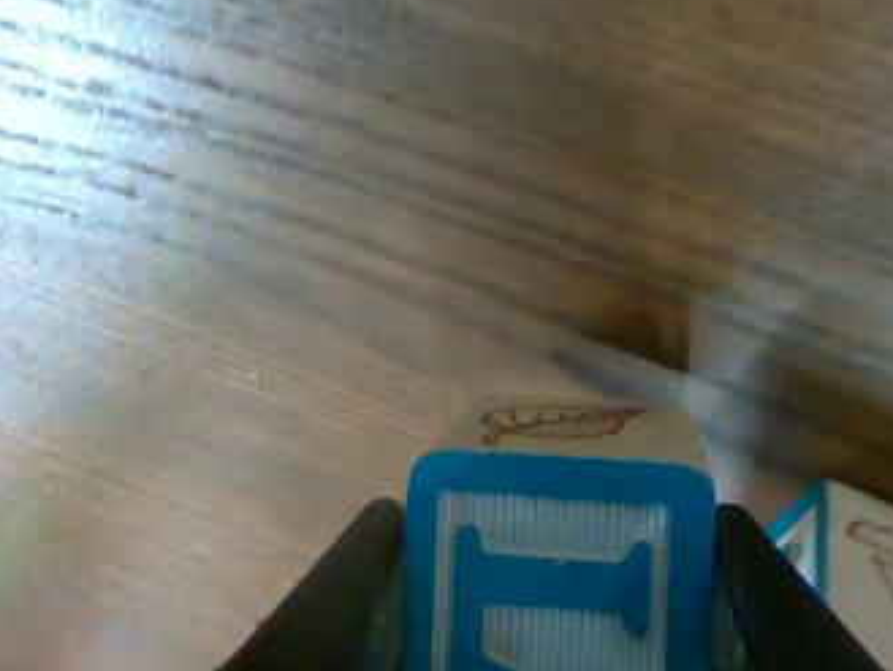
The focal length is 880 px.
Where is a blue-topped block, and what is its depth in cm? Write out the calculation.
Location: (563, 525)
Opposite edges: (408, 563), (712, 563)
Span in pixels = 712 - 408 = 304 px
True span ≈ 2.9 cm
Distance = focal length * true span / span in pixels = 880 * 2.9 / 304 = 8.4 cm
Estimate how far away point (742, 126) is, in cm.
9.1
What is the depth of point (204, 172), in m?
0.114
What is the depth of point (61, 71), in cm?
11.0
